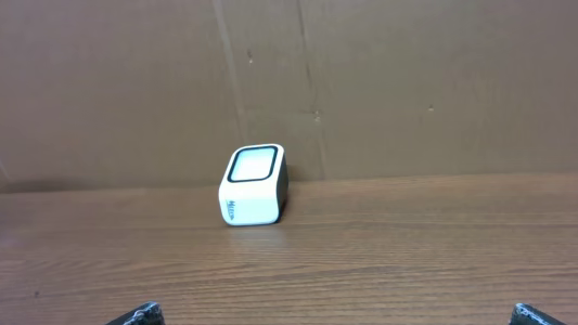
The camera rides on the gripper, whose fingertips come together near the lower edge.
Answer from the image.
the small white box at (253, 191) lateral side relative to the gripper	left
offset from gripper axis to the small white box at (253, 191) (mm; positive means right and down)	(-122, 139)
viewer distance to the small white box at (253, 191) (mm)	514
